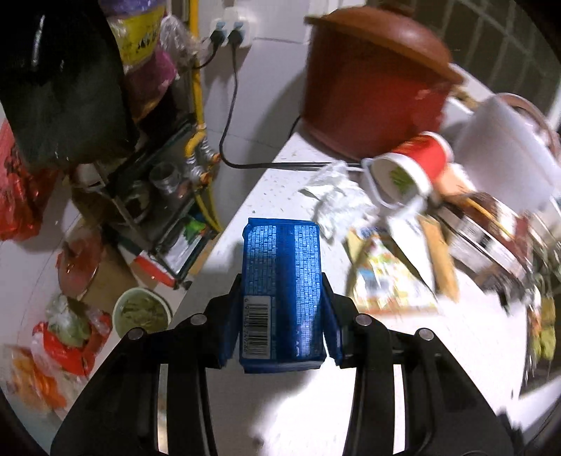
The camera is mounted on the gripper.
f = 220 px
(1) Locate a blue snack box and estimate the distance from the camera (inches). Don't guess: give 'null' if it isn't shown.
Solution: (282, 287), 3.9 inches
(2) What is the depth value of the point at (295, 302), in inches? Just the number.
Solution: 3.8
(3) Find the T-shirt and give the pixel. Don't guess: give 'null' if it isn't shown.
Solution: null
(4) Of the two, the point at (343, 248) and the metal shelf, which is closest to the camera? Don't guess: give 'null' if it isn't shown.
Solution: point at (343, 248)
